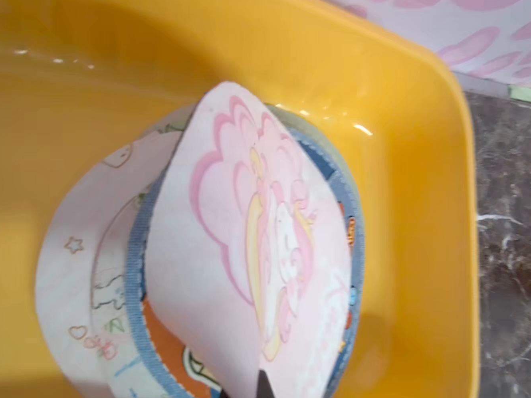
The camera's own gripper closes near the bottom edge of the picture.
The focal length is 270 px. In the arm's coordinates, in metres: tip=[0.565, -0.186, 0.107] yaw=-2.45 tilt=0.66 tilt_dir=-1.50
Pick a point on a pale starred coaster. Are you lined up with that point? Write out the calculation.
Pale starred coaster: pixel (66, 258)
Where the gripper would land if it went straight down: (191, 321)
Gap right in the image: about -0.068 m
Gap up in the image: about 0.040 m
Image right, in the arm's axes = (cos(yaw), sin(yaw)) = (cos(-2.45), sin(-2.45)) = (-0.770, -0.638)
Image up, in the arm's axes = (-sin(yaw), cos(yaw)) = (0.638, -0.770)
Move = gap right * image right + gap up * image up = -0.068 * (-0.770, -0.638) + 0.040 * (0.638, -0.770) = (0.078, 0.013) m
New position = tip + move = (0.565, -0.186) + (0.078, 0.013) = (0.643, -0.173) m
Distance to move = sqrt(0.078^2 + 0.013^2) = 0.079 m
Lined up (within 0.02 m)? 0.079 >= 0.02, so no
